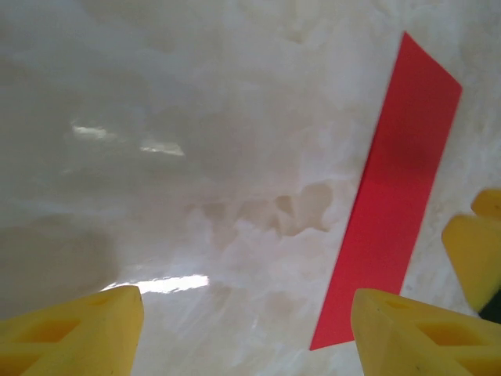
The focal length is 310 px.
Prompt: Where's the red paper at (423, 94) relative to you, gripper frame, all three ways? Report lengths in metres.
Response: right by 0.113 / up by 0.041 / forward by 0.135

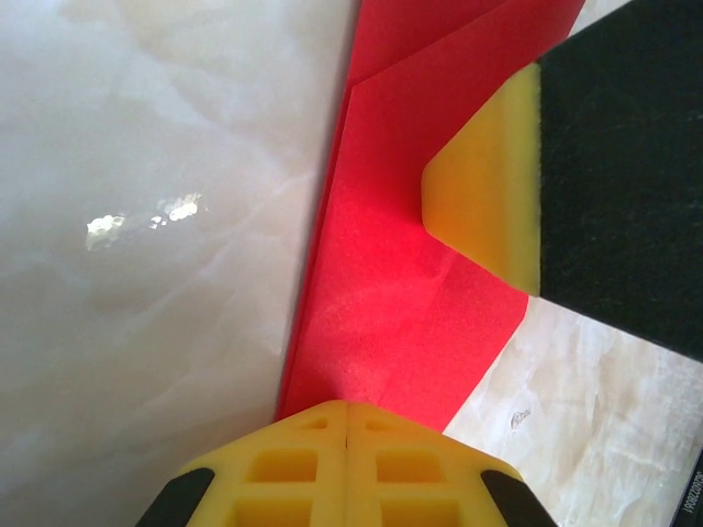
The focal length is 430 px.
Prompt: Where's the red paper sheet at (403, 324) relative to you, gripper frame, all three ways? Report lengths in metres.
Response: right by 0.014 / up by 0.012 / forward by 0.021

